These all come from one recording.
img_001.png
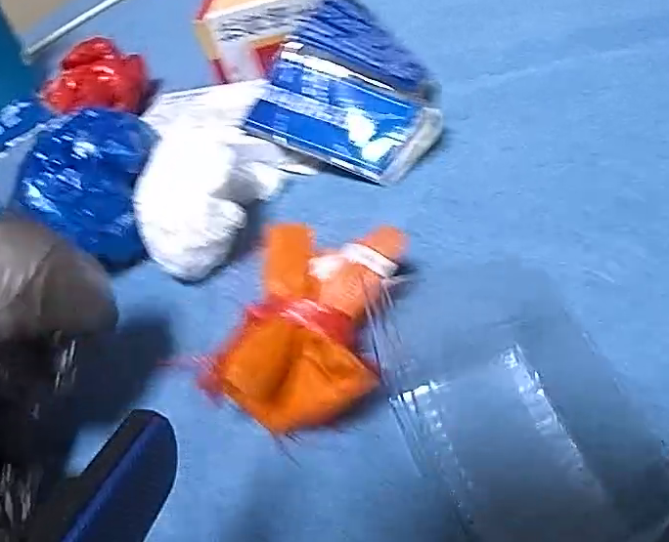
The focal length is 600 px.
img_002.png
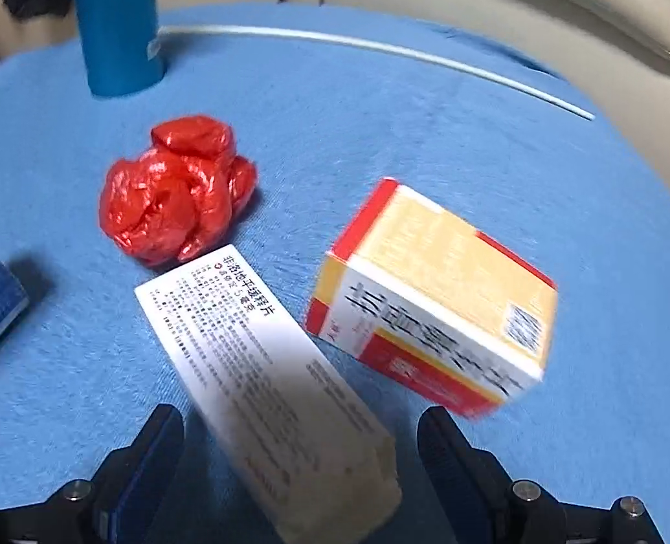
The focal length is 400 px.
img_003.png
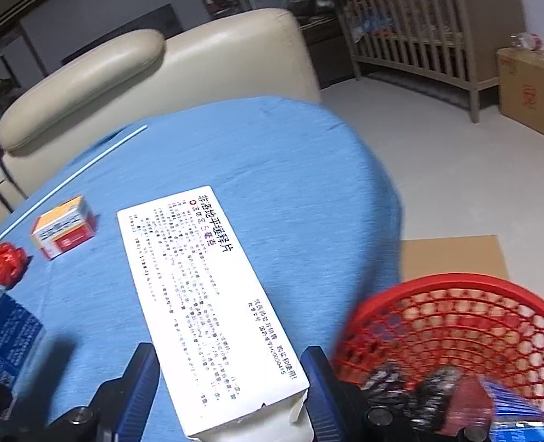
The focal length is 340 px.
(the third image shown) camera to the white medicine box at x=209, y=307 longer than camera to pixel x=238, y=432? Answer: yes
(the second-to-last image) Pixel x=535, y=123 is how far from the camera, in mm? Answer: 339 millimetres
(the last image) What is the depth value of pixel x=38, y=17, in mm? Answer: 3094 millimetres
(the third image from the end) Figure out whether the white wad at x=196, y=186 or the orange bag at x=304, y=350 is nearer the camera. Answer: the orange bag
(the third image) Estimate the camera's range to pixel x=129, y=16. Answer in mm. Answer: 3624 millimetres
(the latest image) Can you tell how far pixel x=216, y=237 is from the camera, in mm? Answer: 135 millimetres
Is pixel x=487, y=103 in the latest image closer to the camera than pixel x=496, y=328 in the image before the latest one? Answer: no
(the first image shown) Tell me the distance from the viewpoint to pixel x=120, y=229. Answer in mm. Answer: 231 millimetres
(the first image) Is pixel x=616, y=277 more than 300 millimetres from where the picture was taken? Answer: no
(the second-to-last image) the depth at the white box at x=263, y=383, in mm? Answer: 124 millimetres
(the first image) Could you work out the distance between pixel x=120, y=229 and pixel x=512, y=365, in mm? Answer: 157 millimetres
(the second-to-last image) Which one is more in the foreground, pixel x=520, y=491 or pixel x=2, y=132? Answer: pixel x=520, y=491
